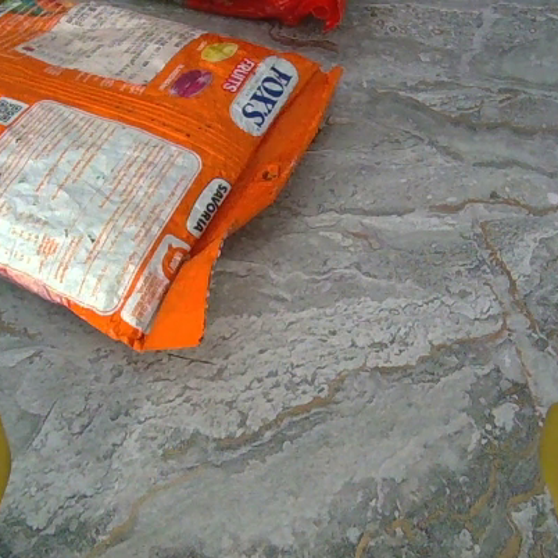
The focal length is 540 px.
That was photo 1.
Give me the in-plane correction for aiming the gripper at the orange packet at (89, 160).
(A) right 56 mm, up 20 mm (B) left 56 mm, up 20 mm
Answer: (B)
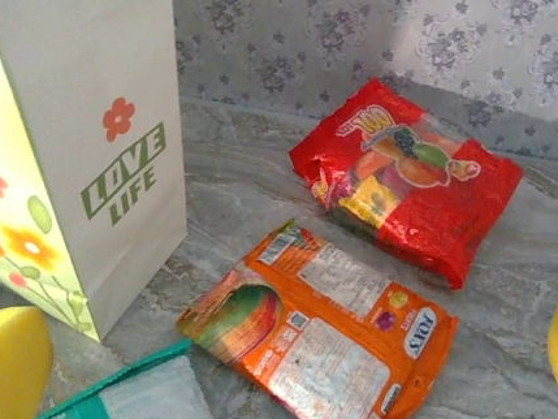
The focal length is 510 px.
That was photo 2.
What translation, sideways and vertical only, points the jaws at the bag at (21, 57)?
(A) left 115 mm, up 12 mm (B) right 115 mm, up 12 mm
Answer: (A)
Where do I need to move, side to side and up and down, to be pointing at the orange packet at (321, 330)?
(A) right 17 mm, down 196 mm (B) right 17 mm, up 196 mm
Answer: (A)
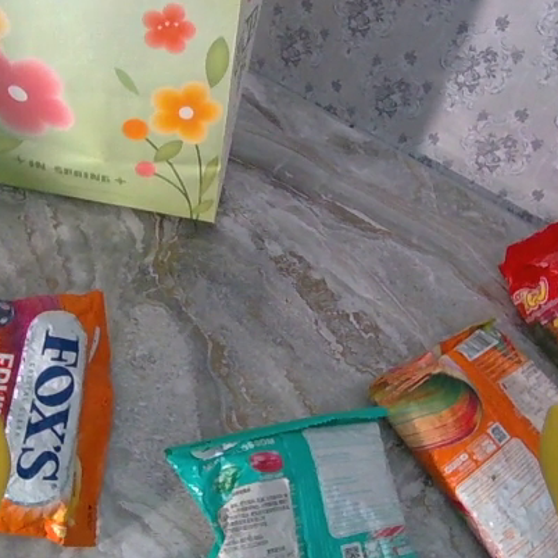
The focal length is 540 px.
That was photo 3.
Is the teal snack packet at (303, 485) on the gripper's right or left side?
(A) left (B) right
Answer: (B)
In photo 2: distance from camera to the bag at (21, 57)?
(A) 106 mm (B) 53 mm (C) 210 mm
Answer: (C)
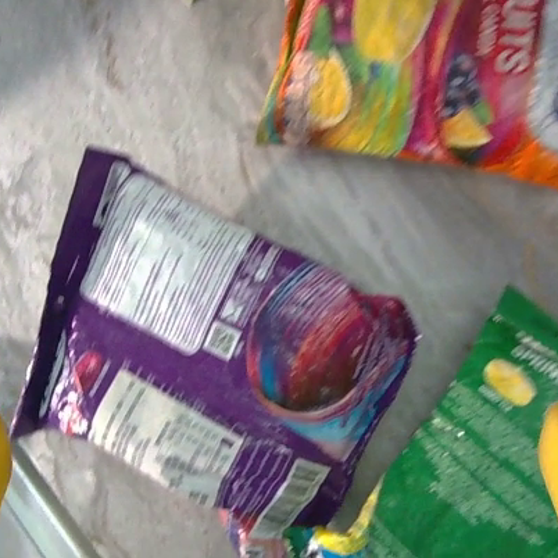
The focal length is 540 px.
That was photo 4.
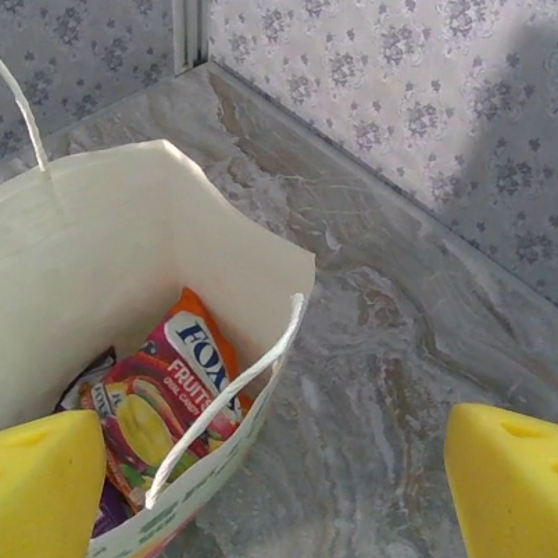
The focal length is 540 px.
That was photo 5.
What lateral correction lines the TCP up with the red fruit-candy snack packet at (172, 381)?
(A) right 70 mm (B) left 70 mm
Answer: (B)
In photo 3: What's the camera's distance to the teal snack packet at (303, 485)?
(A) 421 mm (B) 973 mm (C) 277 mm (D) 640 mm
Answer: (C)
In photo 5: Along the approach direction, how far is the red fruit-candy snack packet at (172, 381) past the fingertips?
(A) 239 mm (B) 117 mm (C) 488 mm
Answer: (A)
